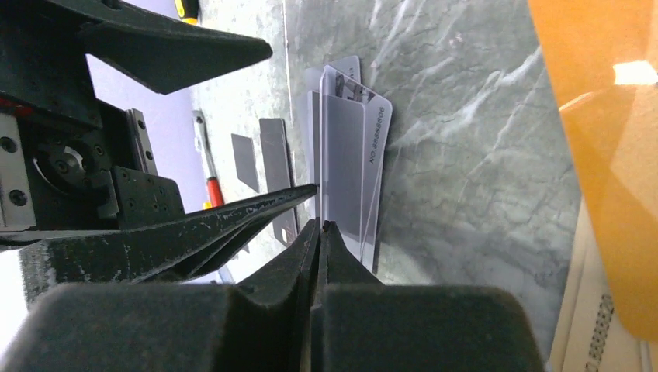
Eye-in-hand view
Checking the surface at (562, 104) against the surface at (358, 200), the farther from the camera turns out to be the surface at (358, 200).
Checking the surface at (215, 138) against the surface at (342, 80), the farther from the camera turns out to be the surface at (215, 138).
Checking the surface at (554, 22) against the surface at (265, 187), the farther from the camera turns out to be the surface at (265, 187).
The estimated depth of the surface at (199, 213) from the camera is 0.15 m.
